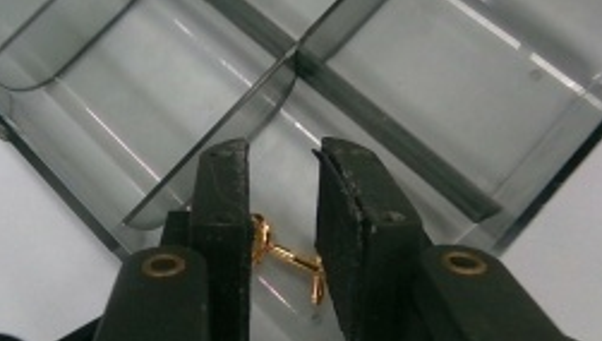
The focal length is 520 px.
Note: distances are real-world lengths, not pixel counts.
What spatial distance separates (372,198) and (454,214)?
0.234 feet

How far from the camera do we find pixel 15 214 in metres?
0.147

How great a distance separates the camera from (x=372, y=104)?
0.148 m

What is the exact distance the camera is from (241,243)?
6.9 centimetres

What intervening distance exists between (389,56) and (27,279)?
12.2 cm

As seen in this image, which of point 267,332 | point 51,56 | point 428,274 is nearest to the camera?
point 428,274

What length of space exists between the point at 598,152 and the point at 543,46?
32mm

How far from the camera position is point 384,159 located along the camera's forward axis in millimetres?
144

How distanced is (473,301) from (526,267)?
85 mm

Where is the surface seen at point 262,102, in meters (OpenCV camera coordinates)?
(-0.011, -0.019, 0.147)

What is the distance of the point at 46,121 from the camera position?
152 millimetres

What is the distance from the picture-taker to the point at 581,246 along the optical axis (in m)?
0.139

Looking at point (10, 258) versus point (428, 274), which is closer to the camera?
point (428, 274)

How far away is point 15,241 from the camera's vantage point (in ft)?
0.478

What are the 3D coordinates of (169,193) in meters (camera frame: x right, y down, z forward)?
(-0.036, 0.006, 0.138)

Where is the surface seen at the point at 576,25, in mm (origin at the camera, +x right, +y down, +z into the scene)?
(77, -41, 153)

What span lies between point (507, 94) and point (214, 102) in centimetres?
8.2

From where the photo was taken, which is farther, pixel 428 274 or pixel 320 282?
pixel 320 282

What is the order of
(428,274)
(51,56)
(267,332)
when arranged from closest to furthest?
(428,274), (267,332), (51,56)

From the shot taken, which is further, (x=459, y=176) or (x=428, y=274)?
(x=459, y=176)

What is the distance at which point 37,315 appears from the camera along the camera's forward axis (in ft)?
0.460

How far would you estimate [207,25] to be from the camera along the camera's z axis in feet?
0.514
